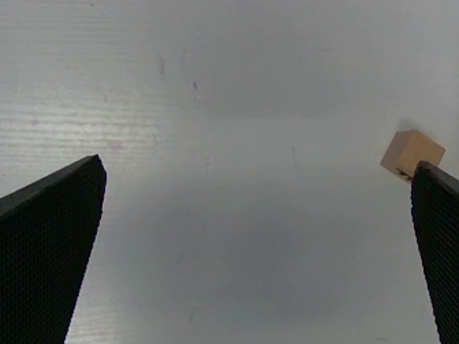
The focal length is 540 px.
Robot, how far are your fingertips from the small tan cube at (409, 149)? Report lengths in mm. Distance from the claw tips to the small tan cube at (409, 149) is estimated at 262 millimeters.
